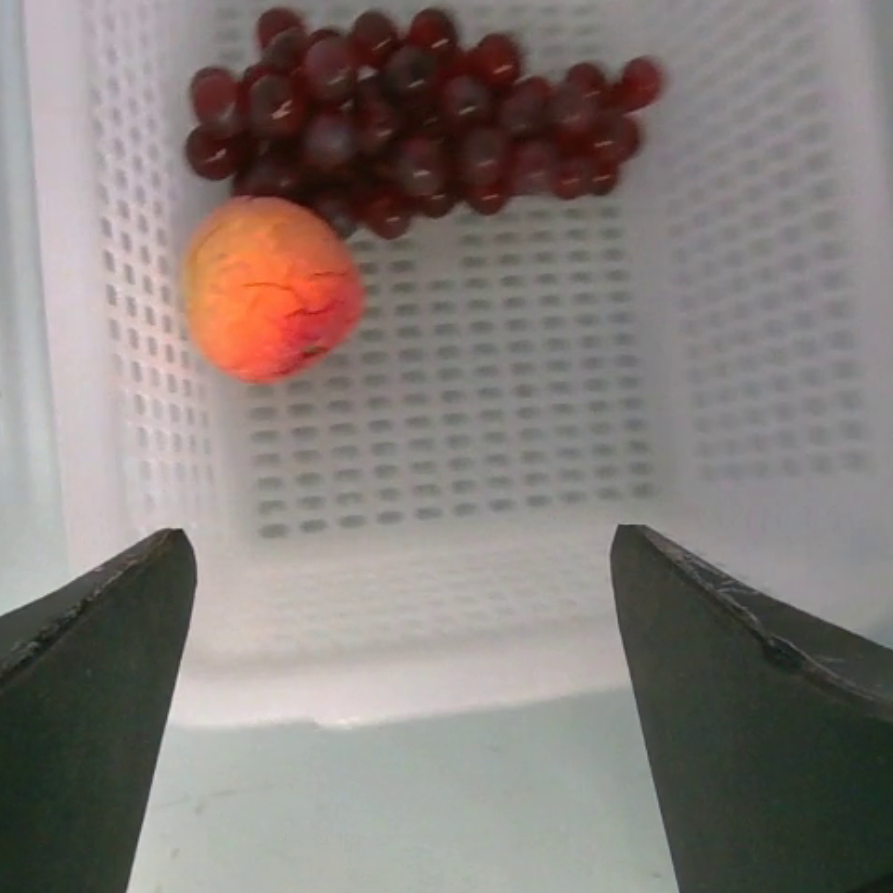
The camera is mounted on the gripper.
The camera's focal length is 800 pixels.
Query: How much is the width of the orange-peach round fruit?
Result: 63 mm
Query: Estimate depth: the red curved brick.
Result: no red curved brick in view
